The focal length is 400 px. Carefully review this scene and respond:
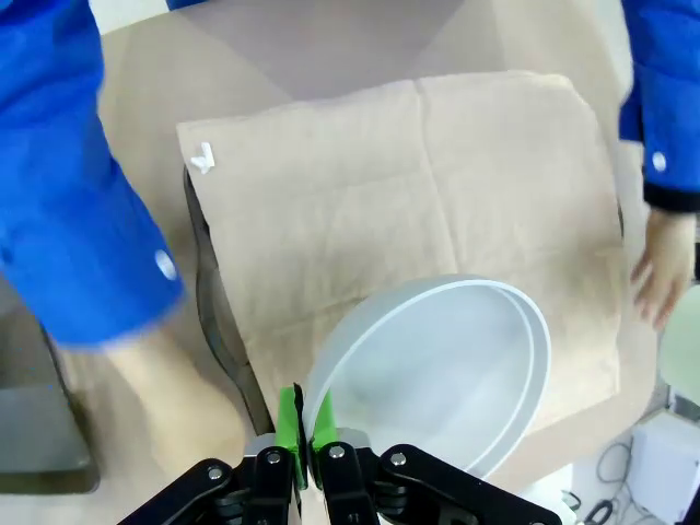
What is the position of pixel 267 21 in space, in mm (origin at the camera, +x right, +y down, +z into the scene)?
(-69, -232, 314)

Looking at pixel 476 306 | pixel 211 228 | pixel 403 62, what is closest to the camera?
pixel 476 306

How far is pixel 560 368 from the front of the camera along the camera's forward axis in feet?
1.202

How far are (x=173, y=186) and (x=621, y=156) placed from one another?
0.491 metres

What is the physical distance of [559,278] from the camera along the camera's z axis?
0.366m

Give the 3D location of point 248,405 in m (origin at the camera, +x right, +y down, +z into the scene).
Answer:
(-0.084, 0.122, 0.341)

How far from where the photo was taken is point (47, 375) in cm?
30.9

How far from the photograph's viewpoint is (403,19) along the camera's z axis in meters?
0.331

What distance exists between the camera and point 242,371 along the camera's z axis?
33.2 centimetres

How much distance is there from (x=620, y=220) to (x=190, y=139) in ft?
1.526

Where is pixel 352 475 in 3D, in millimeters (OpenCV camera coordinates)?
(3, 53, 93)

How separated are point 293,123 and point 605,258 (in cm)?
35.7

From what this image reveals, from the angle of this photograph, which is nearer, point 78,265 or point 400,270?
point 78,265

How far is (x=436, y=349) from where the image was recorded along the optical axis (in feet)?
0.538

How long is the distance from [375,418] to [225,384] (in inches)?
8.40

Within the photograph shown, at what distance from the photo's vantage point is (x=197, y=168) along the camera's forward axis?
11.47 inches

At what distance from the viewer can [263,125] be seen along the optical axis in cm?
30.6

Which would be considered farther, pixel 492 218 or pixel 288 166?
pixel 492 218

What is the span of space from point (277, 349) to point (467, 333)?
200 millimetres

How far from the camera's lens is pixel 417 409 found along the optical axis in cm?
17.0

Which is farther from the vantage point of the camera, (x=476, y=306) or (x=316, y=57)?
(x=316, y=57)

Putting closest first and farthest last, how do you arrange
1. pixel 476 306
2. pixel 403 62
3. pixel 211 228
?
pixel 476 306, pixel 211 228, pixel 403 62

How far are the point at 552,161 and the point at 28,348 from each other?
1.842ft
